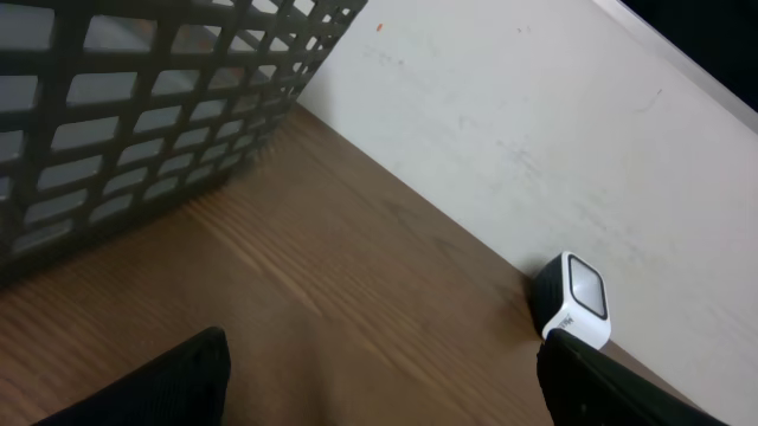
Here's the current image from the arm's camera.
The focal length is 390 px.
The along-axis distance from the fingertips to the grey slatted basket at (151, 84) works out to 0.099 metres.
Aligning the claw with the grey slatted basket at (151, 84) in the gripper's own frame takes 0.097 metres left and 0.050 metres up.
